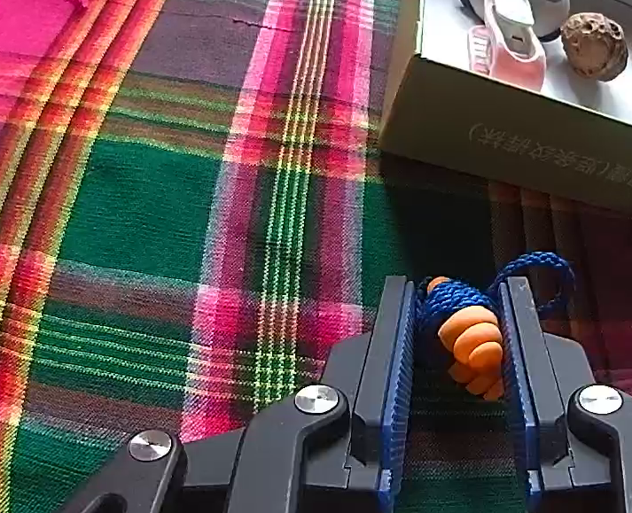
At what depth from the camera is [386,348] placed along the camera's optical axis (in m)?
0.10

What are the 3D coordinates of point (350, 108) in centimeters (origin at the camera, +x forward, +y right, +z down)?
(15.9, 1.0, -4.4)

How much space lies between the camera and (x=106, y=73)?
151 mm

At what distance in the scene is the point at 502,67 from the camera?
0.15 m

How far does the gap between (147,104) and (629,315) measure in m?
0.15

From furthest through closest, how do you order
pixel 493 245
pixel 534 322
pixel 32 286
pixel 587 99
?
pixel 587 99 > pixel 493 245 > pixel 32 286 > pixel 534 322

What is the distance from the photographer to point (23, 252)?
0.12 meters

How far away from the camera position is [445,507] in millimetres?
110

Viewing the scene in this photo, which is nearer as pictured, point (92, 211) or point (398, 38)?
point (92, 211)

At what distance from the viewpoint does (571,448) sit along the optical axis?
0.236ft

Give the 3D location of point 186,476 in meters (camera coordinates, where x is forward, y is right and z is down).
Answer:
(0.079, -0.021, 0.034)

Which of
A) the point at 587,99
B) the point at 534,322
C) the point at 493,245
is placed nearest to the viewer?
the point at 534,322

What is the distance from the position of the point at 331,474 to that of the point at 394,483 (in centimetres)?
1.0

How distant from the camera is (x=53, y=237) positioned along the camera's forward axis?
0.13m

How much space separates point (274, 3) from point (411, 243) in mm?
101

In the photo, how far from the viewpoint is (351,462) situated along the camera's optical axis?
0.08 metres

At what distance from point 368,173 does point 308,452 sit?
0.09m

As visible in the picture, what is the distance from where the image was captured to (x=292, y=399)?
88 mm

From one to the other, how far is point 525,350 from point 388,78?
0.10 metres

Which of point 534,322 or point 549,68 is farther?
point 549,68

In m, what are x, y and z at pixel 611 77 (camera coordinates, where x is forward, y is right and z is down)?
(0.173, 0.108, -0.065)

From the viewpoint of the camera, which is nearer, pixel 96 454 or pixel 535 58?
pixel 96 454

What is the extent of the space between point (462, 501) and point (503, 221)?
0.258ft
